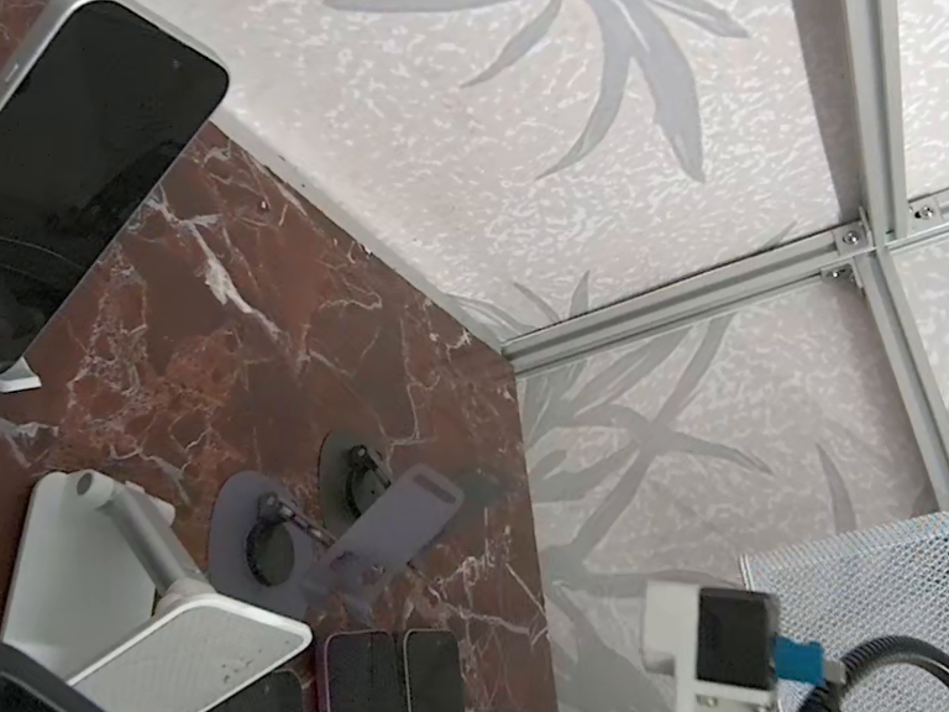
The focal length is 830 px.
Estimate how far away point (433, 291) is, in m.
0.803
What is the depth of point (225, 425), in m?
0.454
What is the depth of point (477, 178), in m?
0.675
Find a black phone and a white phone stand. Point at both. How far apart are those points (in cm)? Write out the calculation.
Black phone: pixel (113, 95), depth: about 25.7 cm
White phone stand: pixel (162, 626), depth: about 27.0 cm
Difference across the image: about 15.7 cm
Depth difference = 27.0 - 25.7 = 1.3 cm
Straight-line distance = sqrt(difference across the image^2 + depth difference^2) = sqrt(15.7^2 + 1.3^2) = 15.8 cm
